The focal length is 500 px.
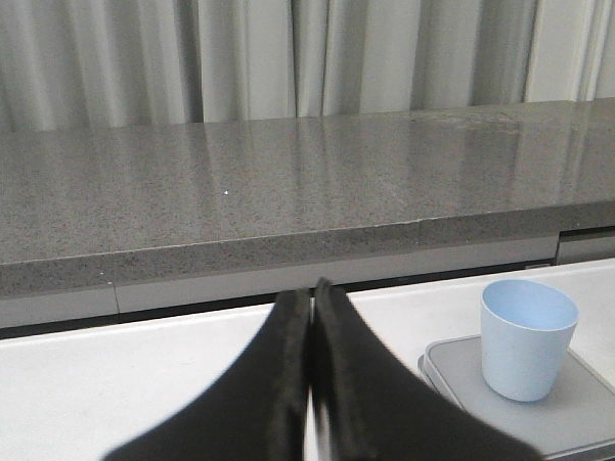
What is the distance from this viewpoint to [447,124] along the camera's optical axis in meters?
1.081

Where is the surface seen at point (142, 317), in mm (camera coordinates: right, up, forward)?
(-201, -106, 623)

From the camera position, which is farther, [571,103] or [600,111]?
[571,103]

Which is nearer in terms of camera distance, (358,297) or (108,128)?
(358,297)

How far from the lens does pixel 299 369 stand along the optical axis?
0.087 metres

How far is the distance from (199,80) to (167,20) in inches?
5.54

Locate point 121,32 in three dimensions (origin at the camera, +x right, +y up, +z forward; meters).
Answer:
(-0.389, 0.415, 1.039)

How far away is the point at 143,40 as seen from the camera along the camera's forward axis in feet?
3.495

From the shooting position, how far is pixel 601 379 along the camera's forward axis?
0.459 m

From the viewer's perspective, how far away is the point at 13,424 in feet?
1.565

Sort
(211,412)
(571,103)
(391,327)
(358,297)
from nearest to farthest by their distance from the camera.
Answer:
(211,412) → (391,327) → (358,297) → (571,103)

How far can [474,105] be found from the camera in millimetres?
1280

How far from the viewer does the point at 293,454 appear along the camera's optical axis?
0.073 metres

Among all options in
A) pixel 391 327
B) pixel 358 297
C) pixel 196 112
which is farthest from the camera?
pixel 196 112

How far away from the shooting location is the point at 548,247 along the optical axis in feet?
2.329

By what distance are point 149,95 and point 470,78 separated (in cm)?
76.9

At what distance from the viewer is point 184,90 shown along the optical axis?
110.7cm

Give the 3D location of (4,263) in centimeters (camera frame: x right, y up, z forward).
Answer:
(-33.0, -3.5, 55.6)

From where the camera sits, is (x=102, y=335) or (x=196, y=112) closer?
(x=102, y=335)

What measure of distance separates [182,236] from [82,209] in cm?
18.1

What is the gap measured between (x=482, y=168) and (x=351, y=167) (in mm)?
210

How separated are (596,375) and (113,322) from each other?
52.0cm

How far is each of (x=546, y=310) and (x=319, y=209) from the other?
31.4cm
